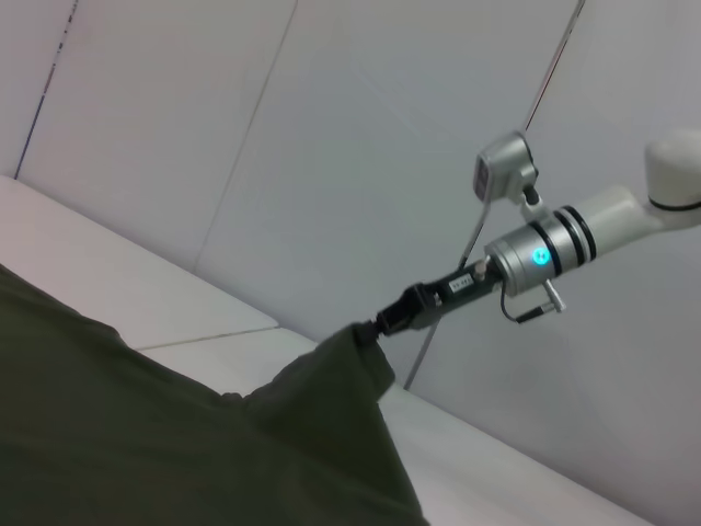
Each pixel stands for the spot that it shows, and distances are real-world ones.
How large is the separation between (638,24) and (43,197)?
2.945ft

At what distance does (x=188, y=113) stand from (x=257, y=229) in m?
0.212

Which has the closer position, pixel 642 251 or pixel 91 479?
pixel 91 479

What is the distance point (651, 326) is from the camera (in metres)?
0.800

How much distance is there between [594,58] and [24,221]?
766 millimetres

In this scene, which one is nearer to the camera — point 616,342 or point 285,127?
point 616,342

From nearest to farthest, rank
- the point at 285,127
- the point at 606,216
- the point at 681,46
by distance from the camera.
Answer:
the point at 606,216, the point at 681,46, the point at 285,127

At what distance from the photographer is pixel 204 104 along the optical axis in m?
1.010

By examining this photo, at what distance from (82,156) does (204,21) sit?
0.296m

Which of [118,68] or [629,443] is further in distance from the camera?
[118,68]

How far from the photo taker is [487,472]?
28.57 inches

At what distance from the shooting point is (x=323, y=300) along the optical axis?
0.947 metres

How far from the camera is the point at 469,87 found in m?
0.866

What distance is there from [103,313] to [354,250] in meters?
0.355

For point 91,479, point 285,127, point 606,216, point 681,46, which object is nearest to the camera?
point 91,479

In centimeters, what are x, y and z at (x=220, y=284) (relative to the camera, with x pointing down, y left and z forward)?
(2.6, 18.4, 100.6)

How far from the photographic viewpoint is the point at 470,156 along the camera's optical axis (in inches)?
34.12

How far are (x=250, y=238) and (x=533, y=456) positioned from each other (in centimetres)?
49.2

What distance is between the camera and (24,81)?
1.071 meters

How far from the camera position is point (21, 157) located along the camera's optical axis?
1.123 meters

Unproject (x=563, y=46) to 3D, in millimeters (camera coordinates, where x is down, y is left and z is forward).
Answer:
(-270, -269, 823)

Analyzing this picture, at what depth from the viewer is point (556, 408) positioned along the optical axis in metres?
0.840

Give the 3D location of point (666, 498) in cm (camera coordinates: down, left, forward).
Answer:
(27.4, -38.2, 79.7)
